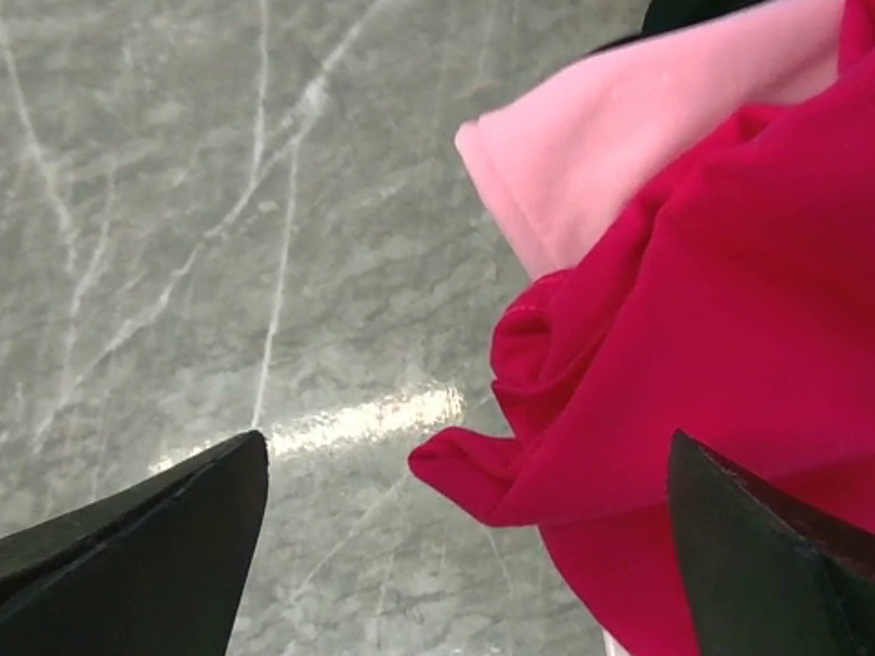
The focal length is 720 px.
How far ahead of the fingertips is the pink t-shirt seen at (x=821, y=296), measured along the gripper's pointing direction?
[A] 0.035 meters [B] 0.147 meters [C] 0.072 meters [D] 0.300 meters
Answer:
[A]
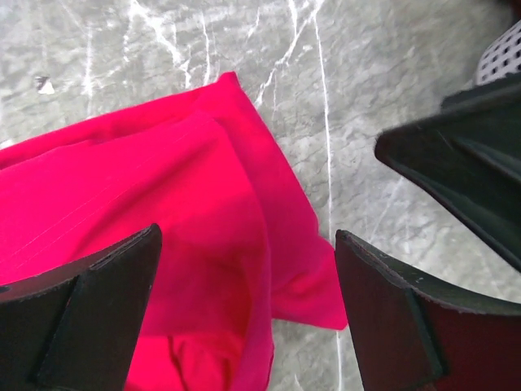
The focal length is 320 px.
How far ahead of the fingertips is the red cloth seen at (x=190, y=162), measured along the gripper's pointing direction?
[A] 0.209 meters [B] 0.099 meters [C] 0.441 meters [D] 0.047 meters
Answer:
[D]
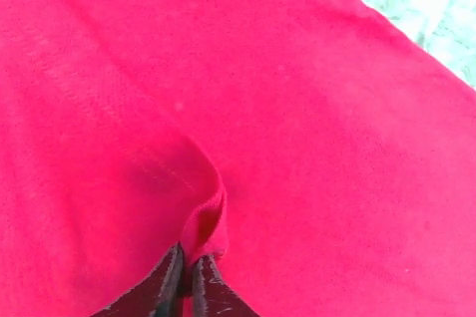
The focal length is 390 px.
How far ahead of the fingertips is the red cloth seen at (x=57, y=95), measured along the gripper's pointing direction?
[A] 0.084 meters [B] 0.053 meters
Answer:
[B]
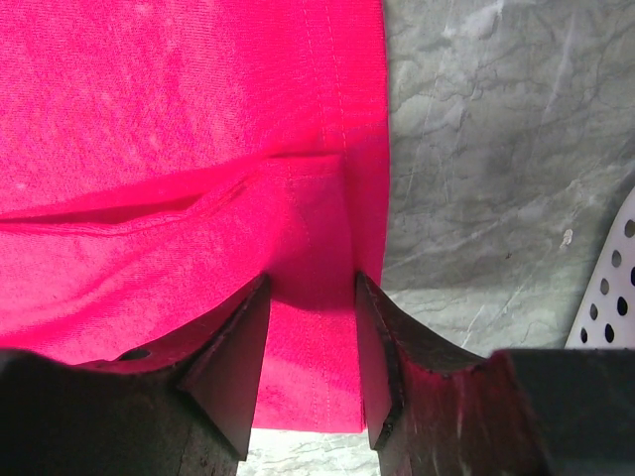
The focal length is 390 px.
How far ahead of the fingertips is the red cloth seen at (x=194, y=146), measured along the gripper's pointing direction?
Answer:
0.019 meters.
